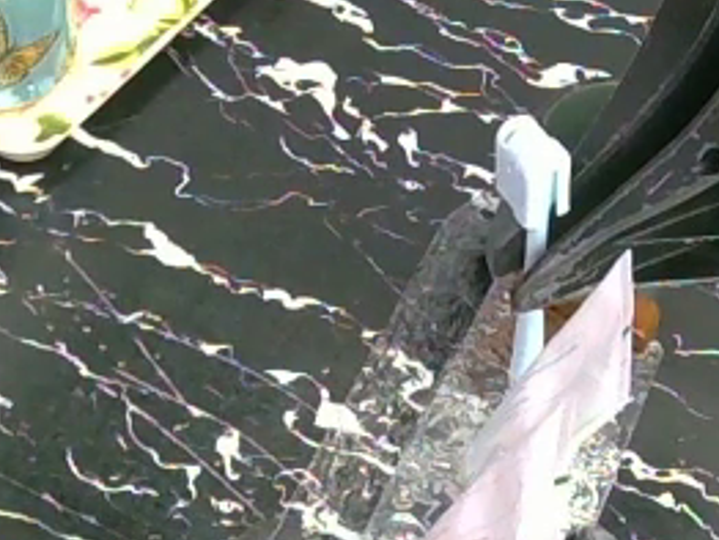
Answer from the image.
[request] I want the one farther from the camera, the spot at x=676, y=371 or the spot at x=591, y=149.
[reply] The spot at x=676, y=371.
[request] The spot at x=146, y=316 — depth?
[reply] 480 millimetres.
[request] The spot at x=204, y=270 — depth?
[reply] 497 millimetres.
